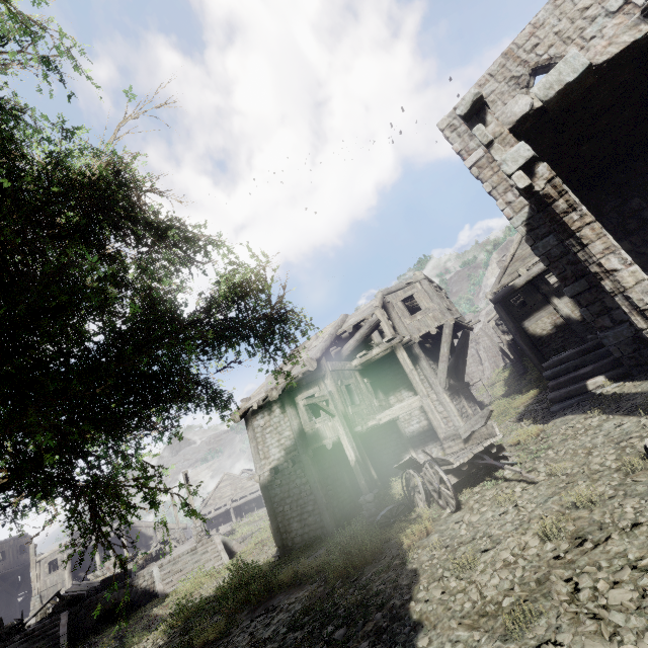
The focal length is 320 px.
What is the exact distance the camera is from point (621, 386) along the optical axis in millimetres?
9141

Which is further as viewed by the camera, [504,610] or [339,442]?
[339,442]

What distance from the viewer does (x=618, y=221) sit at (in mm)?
9234

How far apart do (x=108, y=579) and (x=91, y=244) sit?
2435 cm

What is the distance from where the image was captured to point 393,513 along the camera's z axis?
8.99 metres

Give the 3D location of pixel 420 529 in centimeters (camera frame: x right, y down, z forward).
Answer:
(208, 441, 697)

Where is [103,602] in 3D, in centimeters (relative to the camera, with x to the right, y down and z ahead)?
(-1218, 1543, 1792)

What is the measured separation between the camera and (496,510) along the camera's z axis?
6266mm

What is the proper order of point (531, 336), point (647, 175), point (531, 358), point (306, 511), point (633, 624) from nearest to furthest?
point (633, 624) < point (647, 175) < point (306, 511) < point (531, 358) < point (531, 336)

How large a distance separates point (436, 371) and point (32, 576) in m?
33.2

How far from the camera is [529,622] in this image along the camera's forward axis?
329cm

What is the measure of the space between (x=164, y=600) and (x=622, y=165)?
88.6 feet

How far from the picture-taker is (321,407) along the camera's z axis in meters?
11.2

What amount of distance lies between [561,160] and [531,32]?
245 inches

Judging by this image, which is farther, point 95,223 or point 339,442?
point 339,442

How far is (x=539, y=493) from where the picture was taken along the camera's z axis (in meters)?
5.96

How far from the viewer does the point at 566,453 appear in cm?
700

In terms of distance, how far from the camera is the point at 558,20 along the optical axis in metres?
10.0

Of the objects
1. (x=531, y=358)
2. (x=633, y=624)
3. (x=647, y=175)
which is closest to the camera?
(x=633, y=624)

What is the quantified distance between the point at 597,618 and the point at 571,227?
5.69 metres

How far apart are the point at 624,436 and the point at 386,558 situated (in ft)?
17.5

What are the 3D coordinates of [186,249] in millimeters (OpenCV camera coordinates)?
(-2210, -1199, 5219)

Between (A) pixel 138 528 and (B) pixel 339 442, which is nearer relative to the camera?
(B) pixel 339 442
